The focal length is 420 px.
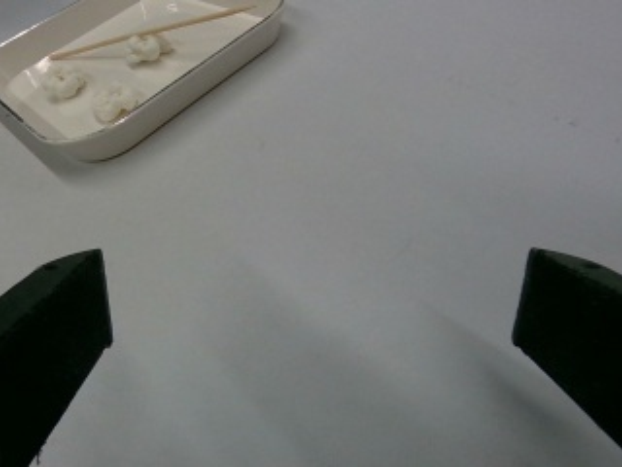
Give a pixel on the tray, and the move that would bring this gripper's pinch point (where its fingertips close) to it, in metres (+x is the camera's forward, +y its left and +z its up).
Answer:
(181, 96), offset (0.080, 0.059, 0.071)

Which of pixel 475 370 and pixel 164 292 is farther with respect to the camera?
pixel 164 292

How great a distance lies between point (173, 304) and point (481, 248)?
0.323ft

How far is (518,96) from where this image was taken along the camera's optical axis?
0.177 metres

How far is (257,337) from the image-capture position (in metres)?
0.125

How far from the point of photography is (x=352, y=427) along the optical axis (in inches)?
4.21

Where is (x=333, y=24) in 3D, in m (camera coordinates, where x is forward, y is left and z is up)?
(0.233, -0.012, 0.115)

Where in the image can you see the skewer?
(152,32)

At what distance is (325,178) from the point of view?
0.532ft

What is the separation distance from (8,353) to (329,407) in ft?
0.254

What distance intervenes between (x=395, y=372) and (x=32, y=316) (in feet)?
0.286

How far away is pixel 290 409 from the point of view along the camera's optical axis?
0.364ft

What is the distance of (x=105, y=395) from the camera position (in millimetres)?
118

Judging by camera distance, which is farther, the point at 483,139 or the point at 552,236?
the point at 483,139

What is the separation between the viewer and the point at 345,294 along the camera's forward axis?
13.0cm

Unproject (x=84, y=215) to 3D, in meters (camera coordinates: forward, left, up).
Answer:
(0.167, 0.094, 0.008)

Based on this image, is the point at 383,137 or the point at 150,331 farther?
the point at 383,137

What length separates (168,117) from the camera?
196 mm

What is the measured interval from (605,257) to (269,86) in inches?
5.99
